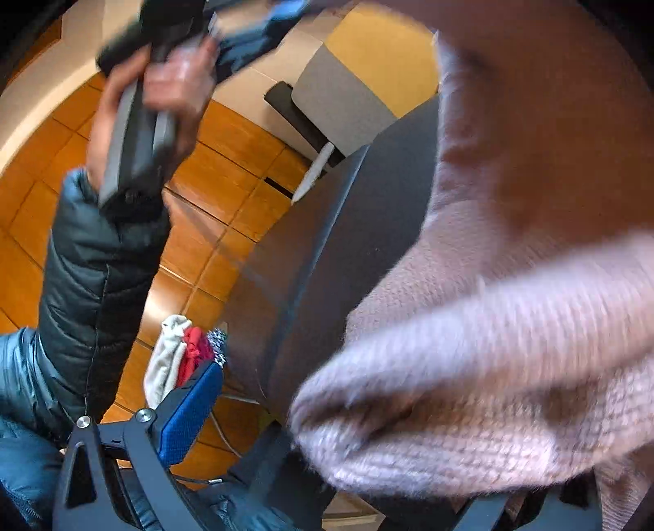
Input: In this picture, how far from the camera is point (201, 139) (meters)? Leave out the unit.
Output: 1.40
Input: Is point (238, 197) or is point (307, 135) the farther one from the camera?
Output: point (238, 197)
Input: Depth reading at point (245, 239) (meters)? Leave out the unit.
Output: 1.56
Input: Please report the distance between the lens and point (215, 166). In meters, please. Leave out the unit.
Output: 1.46
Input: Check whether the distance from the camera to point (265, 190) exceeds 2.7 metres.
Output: no
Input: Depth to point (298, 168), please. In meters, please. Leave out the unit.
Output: 1.75
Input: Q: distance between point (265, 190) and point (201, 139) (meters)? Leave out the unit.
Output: 0.63
